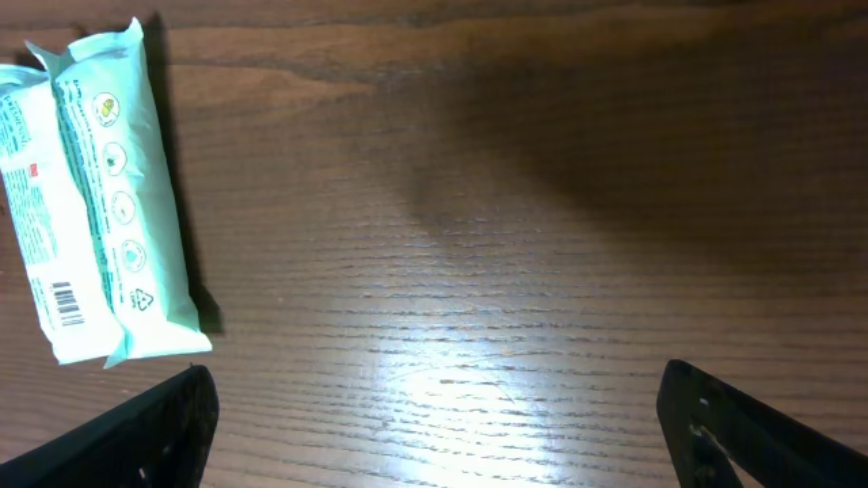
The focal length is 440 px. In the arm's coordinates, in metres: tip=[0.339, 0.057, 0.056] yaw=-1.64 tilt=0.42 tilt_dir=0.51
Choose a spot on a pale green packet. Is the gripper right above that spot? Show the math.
Pale green packet: at (106, 121)
Where the gripper would land: (474, 323)
Offset right in the image ≈ -0.138 m
Offset up in the image ≈ 0.074 m
Image right, in the arm's axes = (cos(yaw), sin(yaw)) = (cos(-1.64), sin(-1.64)) = (-0.069, -0.998)
Image up, in the arm's axes = (-sin(yaw), cos(yaw)) = (0.998, -0.069)
Move = offset right × image right + offset up × image up = -0.138 × (-0.069, -0.998) + 0.074 × (0.998, -0.069) = (0.083, 0.133) m
Goal = tip + move = (0.339, 0.057) + (0.083, 0.133) = (0.422, 0.190) m
Distance to move = √(0.083² + 0.133²) = 0.157 m
Lined up (within 0.02 m)? 0.157 ≥ 0.02, so no
